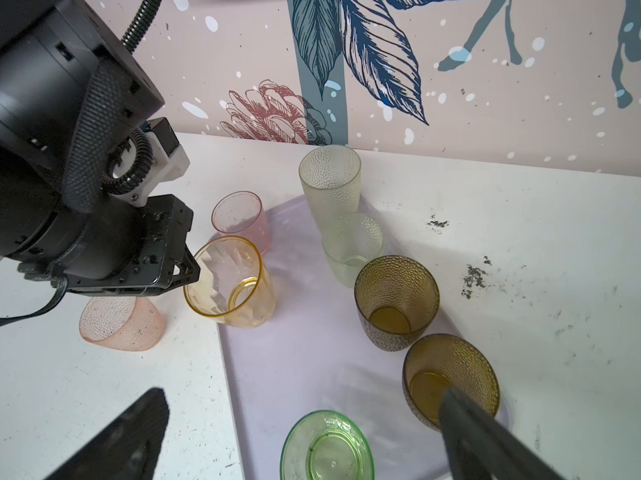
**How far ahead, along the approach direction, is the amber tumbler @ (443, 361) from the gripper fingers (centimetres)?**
It's 13.7 centimetres.

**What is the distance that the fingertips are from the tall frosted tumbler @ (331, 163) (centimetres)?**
I estimate 33.3 centimetres.

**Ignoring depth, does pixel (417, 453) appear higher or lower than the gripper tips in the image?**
Pixel (417, 453) is lower in the image.

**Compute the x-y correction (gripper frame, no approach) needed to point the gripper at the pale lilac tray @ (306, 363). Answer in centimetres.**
In gripper coordinates, pointing the fingers straight at the pale lilac tray @ (306, 363) calls for a shift of 0.6 centimetres to the right and 18.8 centimetres down.

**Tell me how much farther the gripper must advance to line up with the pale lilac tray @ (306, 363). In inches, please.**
The pale lilac tray @ (306, 363) is 7.0 inches ahead.

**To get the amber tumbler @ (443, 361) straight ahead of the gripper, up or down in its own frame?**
To aim directly at the amber tumbler @ (443, 361), the end effector must shift, in its own frame, down.

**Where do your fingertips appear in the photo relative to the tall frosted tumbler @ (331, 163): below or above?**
The fingertips appear below the tall frosted tumbler @ (331, 163) in the photo.

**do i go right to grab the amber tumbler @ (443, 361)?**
yes

